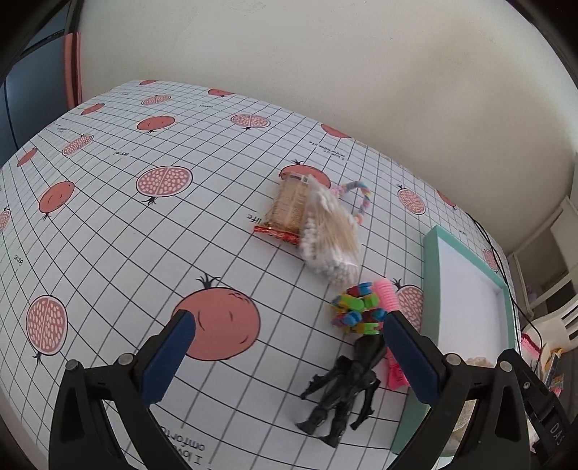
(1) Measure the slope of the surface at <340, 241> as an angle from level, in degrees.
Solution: 15°
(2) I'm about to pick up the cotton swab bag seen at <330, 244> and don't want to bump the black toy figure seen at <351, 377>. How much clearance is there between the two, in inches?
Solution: 2 in
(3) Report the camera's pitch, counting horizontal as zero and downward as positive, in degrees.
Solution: 50°
